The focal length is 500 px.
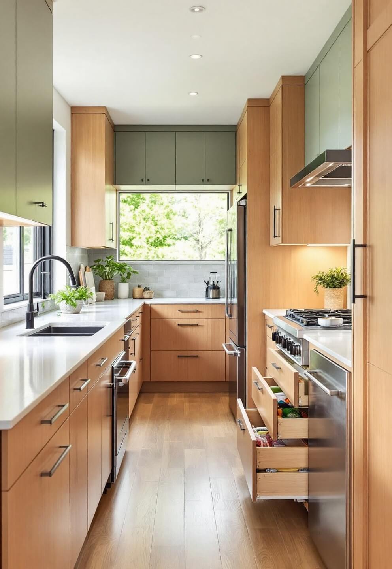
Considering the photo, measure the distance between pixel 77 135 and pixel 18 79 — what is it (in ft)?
8.01

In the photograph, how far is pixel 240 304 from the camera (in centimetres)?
409

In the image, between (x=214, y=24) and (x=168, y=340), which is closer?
(x=214, y=24)

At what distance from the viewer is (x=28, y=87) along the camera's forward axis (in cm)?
228

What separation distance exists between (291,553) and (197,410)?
7.32 feet

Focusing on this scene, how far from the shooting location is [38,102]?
2447 mm

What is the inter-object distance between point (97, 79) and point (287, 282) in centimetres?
220

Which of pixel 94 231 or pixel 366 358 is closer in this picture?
pixel 366 358

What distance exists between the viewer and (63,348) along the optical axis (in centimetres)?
212

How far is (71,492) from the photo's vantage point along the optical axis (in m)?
1.80

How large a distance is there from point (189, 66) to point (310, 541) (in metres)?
3.04

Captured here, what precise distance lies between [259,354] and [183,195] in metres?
2.23

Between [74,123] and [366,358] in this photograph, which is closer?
[366,358]

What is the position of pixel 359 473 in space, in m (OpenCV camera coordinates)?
(0.56, 0.65, 1.72)

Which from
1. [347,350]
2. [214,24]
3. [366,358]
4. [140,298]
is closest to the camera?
[366,358]

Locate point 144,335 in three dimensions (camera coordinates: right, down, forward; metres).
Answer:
(-0.51, 0.50, 4.88)

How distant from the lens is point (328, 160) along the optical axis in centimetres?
245

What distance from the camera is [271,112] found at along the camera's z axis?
415 cm

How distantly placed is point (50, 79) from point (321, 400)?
7.01 ft

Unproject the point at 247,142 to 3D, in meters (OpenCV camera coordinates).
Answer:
(0.44, -1.20, 4.23)

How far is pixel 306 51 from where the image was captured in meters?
3.29

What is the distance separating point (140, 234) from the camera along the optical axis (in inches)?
220

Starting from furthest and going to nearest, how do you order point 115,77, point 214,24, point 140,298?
point 140,298 → point 115,77 → point 214,24
